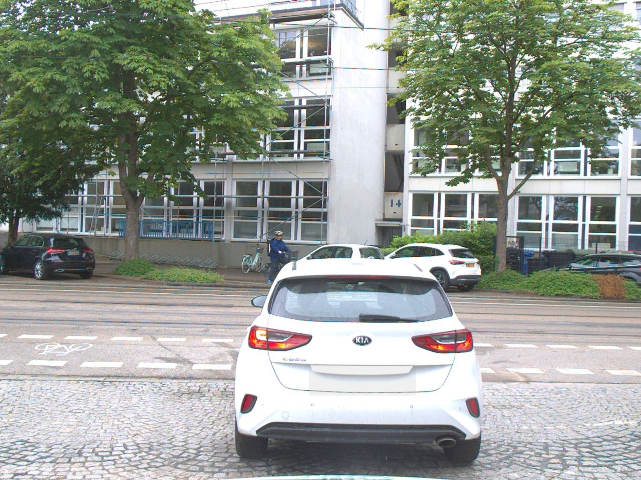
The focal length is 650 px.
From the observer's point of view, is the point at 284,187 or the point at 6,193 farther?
the point at 284,187

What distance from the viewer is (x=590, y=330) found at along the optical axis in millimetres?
12655

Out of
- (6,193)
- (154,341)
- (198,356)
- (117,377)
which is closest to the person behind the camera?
(117,377)

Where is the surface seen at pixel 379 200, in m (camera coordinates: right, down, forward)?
(3.32, -2.12, 36.63)

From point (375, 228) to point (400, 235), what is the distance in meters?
1.88

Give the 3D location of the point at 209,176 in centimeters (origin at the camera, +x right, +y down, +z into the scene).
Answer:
(-559, -305, 3253)

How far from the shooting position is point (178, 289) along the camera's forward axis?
19.8m

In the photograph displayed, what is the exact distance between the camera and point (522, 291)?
22428 mm

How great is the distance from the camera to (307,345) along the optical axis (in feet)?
14.0

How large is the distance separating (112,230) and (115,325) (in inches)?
988

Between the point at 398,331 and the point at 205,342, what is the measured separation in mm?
6231

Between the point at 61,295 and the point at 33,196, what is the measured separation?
15.3m

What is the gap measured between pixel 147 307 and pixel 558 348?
8298mm

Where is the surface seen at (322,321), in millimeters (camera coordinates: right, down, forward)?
(15, 515, 4272)

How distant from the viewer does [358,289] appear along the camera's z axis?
4504mm

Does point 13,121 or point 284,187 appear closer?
point 13,121

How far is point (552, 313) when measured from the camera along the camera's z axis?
1545 centimetres

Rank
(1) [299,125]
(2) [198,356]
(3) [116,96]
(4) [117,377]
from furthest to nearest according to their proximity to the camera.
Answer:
(1) [299,125] → (3) [116,96] → (2) [198,356] → (4) [117,377]

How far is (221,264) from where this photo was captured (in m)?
30.9

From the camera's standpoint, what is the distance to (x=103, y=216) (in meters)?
35.2

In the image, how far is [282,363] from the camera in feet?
14.0

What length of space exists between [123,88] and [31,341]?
16.2 metres

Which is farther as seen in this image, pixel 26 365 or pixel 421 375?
pixel 26 365
